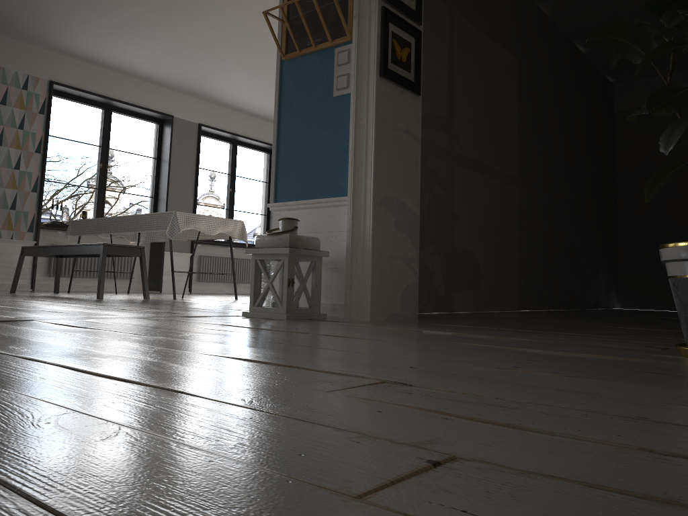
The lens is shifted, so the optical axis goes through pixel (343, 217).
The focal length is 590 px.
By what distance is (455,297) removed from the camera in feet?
14.1

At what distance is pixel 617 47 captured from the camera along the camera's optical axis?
1791mm

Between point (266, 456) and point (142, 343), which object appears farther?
point (142, 343)

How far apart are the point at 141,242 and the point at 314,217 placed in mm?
4516

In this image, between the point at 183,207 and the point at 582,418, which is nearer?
the point at 582,418

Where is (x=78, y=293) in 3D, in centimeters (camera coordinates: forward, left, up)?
(660, 295, -84)

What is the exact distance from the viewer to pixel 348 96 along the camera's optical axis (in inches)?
118

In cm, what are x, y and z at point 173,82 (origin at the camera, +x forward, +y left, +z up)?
(851, 245, 193)

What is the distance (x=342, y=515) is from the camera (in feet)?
1.30

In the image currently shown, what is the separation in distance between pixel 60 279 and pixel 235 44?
379 centimetres

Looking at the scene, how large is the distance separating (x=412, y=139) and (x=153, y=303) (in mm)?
2318

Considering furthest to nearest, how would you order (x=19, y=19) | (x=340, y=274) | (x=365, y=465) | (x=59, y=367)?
(x=19, y=19) > (x=340, y=274) > (x=59, y=367) > (x=365, y=465)

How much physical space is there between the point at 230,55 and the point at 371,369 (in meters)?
6.91

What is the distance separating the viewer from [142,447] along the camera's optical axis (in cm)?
54

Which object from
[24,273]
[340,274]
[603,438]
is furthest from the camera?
[24,273]

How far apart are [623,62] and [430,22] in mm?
2285

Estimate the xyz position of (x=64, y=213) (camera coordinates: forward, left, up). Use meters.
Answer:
(38.76, 18.25, 0.22)

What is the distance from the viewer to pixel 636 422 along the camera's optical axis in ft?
2.37

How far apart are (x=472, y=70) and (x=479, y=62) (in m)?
0.15

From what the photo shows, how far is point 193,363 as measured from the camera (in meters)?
1.13

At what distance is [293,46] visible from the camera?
3.29m

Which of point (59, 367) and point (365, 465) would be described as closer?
point (365, 465)

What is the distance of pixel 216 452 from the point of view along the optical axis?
21.2 inches
